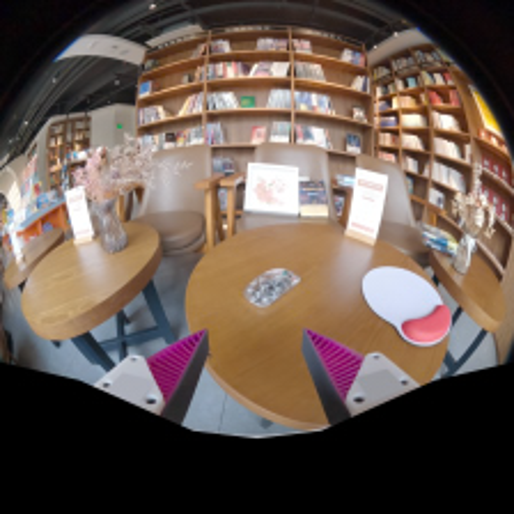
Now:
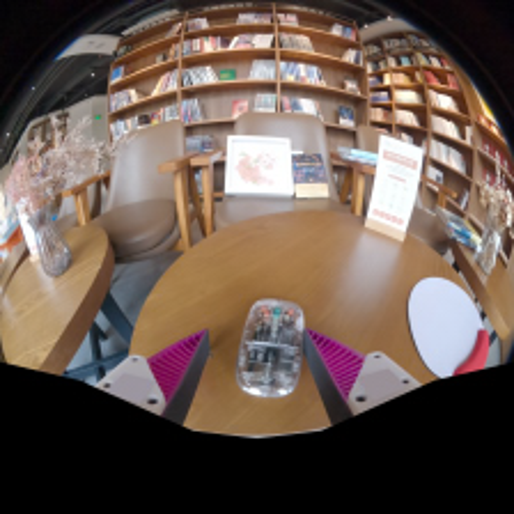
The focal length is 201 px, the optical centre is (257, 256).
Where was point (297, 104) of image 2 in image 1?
[308, 132]
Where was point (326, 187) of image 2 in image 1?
[326, 208]
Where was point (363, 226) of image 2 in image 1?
[345, 234]
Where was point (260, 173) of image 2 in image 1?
[273, 195]
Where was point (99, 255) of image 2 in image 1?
[154, 241]
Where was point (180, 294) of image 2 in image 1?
[219, 262]
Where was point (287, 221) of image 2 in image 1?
[289, 229]
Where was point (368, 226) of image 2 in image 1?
[348, 234]
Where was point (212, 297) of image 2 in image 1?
[239, 264]
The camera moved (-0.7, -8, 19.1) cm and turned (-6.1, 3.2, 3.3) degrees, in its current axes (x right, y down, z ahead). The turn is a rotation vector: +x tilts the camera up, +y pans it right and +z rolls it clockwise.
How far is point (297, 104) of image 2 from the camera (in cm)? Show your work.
Same point in image 1: (308, 132)
Lens distortion: too large to triangulate
Estimated depth ≈ 136.5 cm
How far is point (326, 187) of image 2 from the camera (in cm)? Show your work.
Same point in image 1: (326, 208)
Lens distortion: too large to triangulate
Estimated depth ≈ 82.9 cm
